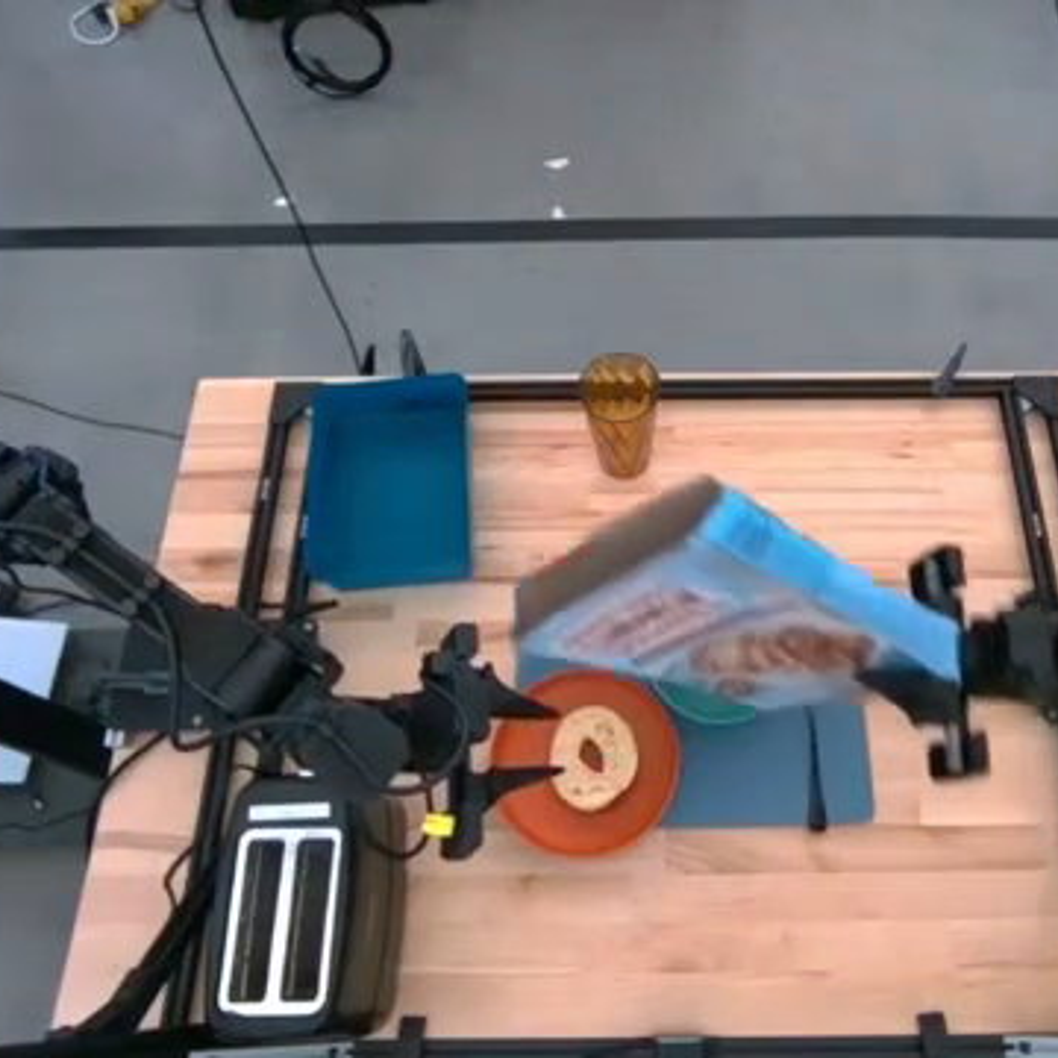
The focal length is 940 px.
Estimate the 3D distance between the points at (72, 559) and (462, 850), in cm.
34.5
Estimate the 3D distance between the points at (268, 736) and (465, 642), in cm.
16.6
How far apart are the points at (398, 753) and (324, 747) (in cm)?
8.8
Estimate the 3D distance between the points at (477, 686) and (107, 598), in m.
0.266
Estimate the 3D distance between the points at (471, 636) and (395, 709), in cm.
8.7
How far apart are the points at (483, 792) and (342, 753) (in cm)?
13.4
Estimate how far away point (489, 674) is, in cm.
75.5
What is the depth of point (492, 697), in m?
0.759
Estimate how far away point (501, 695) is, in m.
0.757
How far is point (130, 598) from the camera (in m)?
0.663
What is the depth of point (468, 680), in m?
0.686
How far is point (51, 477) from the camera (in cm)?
69.4
